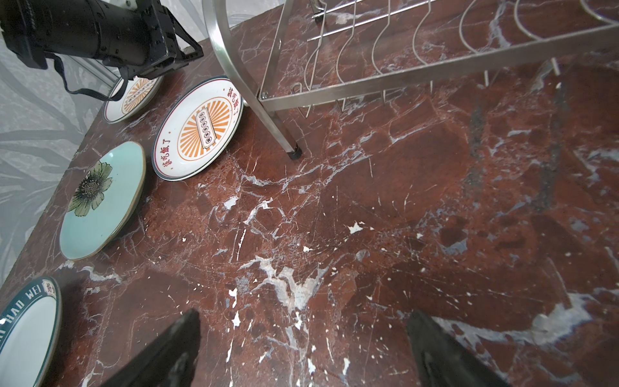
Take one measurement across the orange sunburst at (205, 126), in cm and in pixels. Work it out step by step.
Real size ≈ 11.2 cm
Endpoints: (183, 159), (225, 98)
Size in pixels = √((225 - 183)² + (159 - 98)²) = 74 px
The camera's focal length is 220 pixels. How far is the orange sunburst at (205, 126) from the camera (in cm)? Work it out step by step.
Distance = focal length · real size / size in pixels = 220 · 11.2 / 74 = 33.3 cm
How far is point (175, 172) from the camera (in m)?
0.323
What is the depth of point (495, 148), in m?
0.179
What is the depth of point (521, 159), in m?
0.169
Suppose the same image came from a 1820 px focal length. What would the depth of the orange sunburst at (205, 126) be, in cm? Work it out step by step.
Distance = focal length · real size / size in pixels = 1820 · 11.2 / 74 = 275.5 cm
